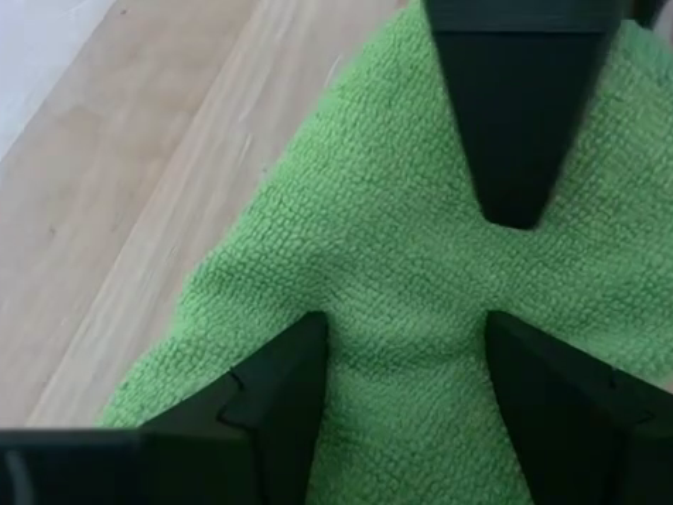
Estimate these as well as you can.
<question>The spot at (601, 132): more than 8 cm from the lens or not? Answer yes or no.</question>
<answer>Yes.</answer>
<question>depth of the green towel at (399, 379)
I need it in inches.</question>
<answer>4.1 in.</answer>
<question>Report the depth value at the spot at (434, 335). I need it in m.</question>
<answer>0.104 m from the camera.</answer>
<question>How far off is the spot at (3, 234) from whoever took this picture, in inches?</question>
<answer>Estimated at 4.8 in.</answer>
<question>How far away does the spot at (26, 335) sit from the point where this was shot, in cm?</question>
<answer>The depth is 11.2 cm.</answer>
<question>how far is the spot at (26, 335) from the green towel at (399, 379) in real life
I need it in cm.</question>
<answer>8.8 cm or so.</answer>
